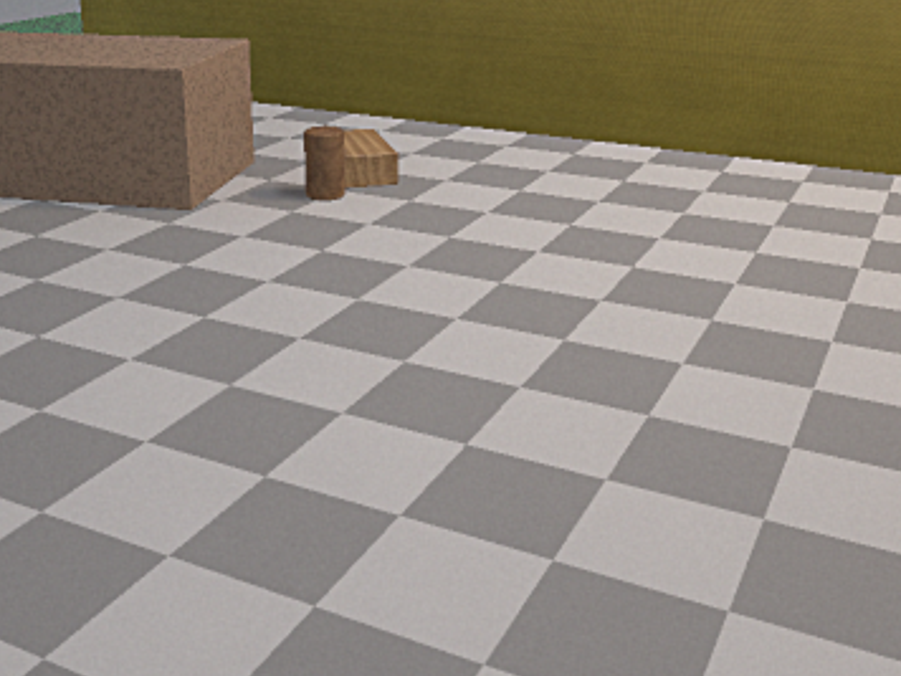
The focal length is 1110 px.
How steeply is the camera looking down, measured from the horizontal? 24 degrees
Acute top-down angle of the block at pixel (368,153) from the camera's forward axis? 17 degrees
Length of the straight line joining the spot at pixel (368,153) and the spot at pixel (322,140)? 5.0 cm
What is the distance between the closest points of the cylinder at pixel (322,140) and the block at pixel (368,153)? 0.7 cm
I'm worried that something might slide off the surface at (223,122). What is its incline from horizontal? 90 degrees
